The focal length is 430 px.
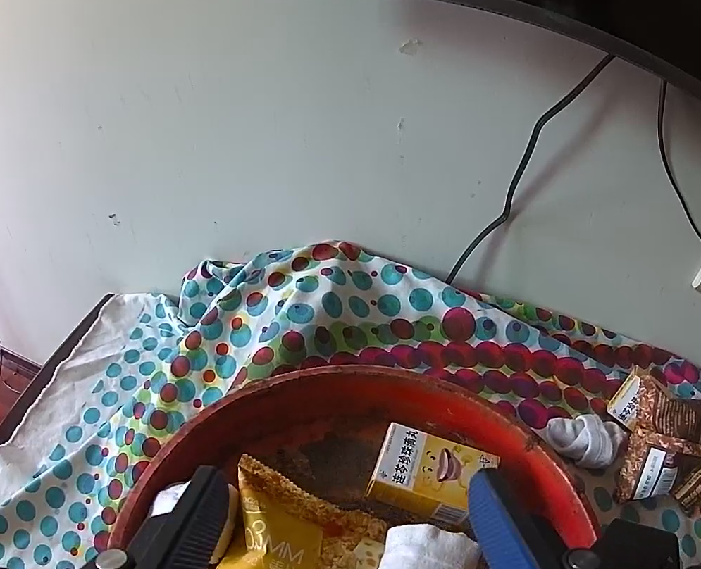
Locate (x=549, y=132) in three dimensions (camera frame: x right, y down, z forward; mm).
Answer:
(185, -151, 362)

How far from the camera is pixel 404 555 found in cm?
21.0

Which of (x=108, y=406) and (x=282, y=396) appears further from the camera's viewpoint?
(x=108, y=406)

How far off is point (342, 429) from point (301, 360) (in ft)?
0.24

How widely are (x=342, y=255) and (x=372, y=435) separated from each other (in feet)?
0.67

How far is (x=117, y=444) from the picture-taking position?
39.8cm

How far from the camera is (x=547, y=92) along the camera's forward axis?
34.1cm

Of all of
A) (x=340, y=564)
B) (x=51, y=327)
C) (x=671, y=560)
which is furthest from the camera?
(x=51, y=327)

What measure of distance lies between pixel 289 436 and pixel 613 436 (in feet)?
0.93

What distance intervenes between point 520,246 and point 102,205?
553mm

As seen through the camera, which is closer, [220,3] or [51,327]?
[220,3]

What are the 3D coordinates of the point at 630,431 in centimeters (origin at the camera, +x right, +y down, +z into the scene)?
(29.2, 14.0, 36.0)

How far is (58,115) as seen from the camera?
0.47 m

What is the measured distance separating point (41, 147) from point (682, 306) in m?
0.89

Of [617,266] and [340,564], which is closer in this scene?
[340,564]

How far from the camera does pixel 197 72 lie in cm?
41.3

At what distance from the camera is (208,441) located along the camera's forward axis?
0.918ft

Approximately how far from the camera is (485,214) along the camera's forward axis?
0.43m

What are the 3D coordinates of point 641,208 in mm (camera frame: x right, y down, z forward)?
(296, -91, 368)

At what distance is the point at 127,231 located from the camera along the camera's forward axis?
0.56 m

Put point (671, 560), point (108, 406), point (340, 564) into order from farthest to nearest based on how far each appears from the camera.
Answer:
point (108, 406) → point (340, 564) → point (671, 560)

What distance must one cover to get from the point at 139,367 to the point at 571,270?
546 millimetres

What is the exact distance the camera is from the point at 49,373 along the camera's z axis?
0.49m
